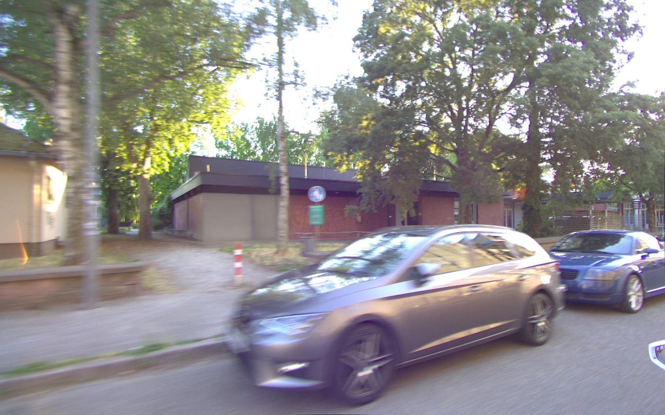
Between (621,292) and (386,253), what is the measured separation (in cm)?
400

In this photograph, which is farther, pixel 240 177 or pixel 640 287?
pixel 240 177

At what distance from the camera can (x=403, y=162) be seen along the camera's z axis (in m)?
14.6

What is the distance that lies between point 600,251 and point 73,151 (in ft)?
33.2

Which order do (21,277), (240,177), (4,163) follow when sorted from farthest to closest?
(240,177) → (4,163) → (21,277)

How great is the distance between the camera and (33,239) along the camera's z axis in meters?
11.0

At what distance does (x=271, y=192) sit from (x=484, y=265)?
1887cm

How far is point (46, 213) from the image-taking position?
1178 centimetres

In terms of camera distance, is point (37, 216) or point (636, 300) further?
point (37, 216)

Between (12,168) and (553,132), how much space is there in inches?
689

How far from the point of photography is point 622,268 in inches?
221

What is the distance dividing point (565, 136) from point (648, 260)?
6.47 meters

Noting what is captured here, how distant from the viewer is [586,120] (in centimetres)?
1031

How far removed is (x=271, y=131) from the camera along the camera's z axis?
42.7ft

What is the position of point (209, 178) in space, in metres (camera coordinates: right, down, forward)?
(-6.95, -1.66, 18.83)

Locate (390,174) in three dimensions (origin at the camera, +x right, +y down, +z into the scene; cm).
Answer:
(267, -166, 1649)

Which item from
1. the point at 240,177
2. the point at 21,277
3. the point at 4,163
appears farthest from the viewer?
the point at 240,177

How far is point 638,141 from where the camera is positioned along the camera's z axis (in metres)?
14.4

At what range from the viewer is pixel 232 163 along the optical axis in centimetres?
2647

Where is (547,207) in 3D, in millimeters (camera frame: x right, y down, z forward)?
(12306, -123, 19777)

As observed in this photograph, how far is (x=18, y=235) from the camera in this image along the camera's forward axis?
10873mm

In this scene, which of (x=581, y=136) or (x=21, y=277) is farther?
(x=581, y=136)

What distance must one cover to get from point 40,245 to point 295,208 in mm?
13251
